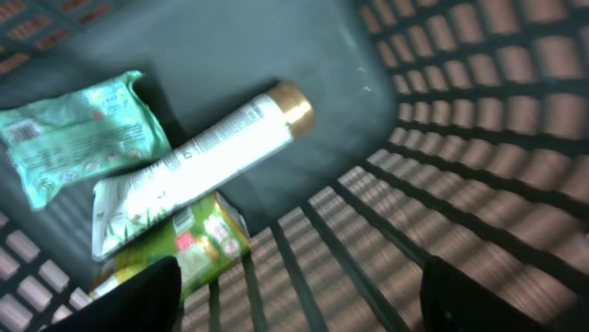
Prompt: From the tips of the fingers, how far forward along the approach axis is the teal packet at (86, 133)? I need it in cm. Tell me briefly.
Response: About 15.7 centimetres along the axis.

Prompt: State the lateral offset of the basket at (436, 169) with respect to the gripper tips. I need it in cm. Tell me briefly.
Response: It's 11.3 centimetres to the right.

Prompt: Identify whether the teal packet at (86, 133) is left or right of the gripper in the image. Tell me briefly.
Response: It's left for the teal packet at (86, 133).

Prompt: how far in front of the tool tip is the basket at (436, 169), along the approach
I need it in cm. Tell me briefly.
Response: 14.2 centimetres from the fingertips.

